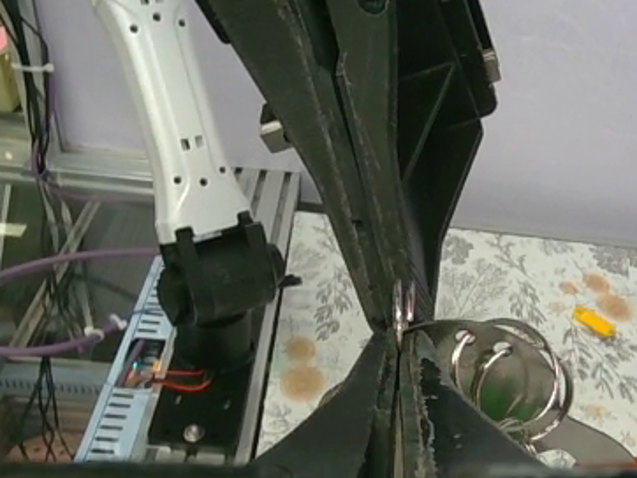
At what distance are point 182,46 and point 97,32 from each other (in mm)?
300

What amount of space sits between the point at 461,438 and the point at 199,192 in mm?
447

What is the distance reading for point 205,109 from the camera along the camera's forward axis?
523 millimetres

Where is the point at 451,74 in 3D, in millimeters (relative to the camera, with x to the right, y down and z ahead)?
(37, -46, 191)

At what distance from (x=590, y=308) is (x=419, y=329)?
0.62 metres

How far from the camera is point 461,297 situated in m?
0.71

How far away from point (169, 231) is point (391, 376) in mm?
417

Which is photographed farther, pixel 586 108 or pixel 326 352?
pixel 586 108

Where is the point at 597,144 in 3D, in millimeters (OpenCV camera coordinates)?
(337, -114, 801)

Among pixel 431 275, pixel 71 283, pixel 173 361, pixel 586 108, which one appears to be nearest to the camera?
pixel 431 275

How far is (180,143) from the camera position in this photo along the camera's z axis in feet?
1.68

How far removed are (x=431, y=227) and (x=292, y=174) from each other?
68.2 cm

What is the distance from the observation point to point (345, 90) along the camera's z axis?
0.524ft

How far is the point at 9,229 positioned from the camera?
0.82 m

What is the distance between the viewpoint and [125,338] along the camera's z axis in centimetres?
63.8

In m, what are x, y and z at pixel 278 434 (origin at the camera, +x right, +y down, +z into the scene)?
(-0.031, 0.161, 0.568)

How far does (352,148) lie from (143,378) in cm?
48.7

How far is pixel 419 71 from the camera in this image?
18.9 cm

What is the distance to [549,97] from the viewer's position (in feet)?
2.53

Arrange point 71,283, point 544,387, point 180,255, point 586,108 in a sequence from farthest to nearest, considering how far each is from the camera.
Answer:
point 586,108
point 71,283
point 180,255
point 544,387

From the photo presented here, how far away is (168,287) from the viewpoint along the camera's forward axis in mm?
537

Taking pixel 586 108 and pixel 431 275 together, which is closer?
pixel 431 275

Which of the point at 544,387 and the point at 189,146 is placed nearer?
the point at 544,387
